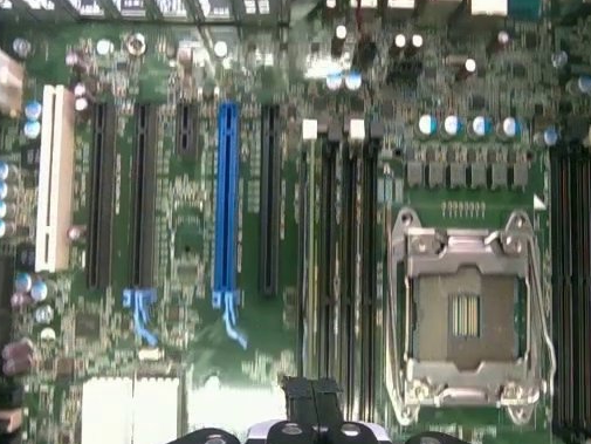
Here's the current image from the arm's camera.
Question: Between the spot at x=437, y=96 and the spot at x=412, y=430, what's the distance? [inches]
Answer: 6.4 in

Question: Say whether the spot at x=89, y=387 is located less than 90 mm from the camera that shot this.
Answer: No

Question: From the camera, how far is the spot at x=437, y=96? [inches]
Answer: 9.1 in

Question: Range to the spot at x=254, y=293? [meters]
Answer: 0.223 m

